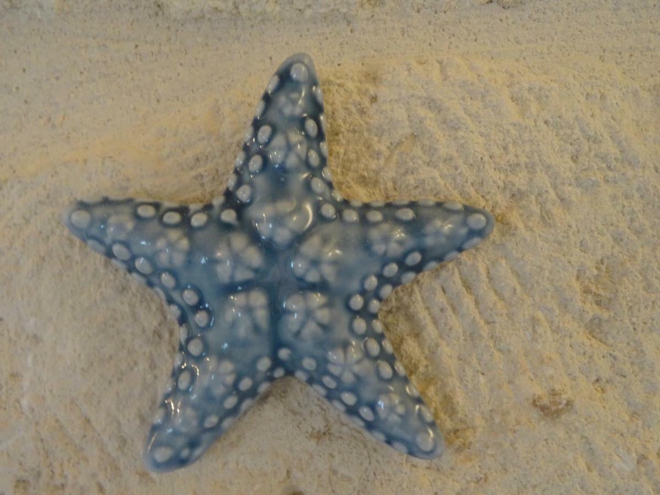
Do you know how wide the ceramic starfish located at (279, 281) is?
approximately 3.9 inches

